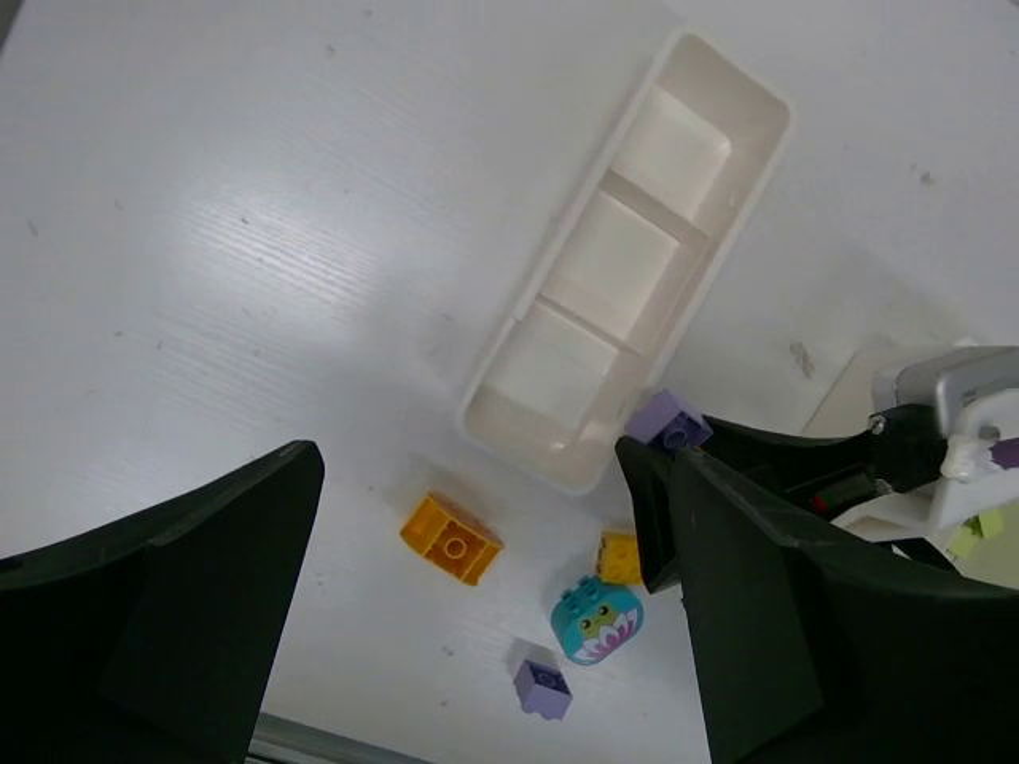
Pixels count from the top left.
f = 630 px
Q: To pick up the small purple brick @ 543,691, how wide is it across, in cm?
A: 4.1 cm
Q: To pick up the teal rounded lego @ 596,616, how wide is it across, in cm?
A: 5.8 cm
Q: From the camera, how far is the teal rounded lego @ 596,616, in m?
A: 0.425 m
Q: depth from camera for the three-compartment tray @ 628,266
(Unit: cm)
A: 42.4 cm
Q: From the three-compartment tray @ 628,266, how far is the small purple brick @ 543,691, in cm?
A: 29.6 cm
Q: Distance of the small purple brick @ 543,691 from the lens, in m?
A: 0.426 m
